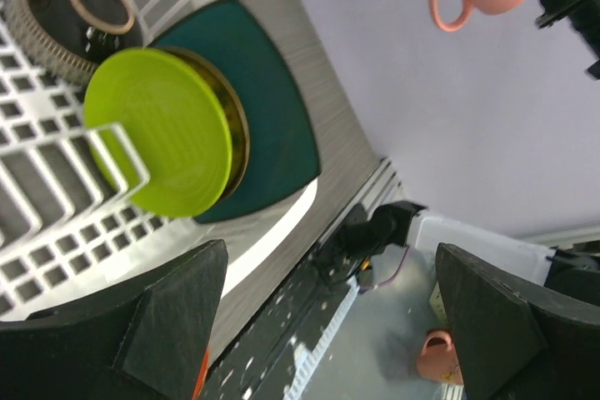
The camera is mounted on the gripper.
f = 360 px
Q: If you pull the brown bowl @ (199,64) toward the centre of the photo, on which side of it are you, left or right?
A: right
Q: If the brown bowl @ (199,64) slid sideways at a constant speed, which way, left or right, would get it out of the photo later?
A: right
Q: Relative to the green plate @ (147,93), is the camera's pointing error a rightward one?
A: yes
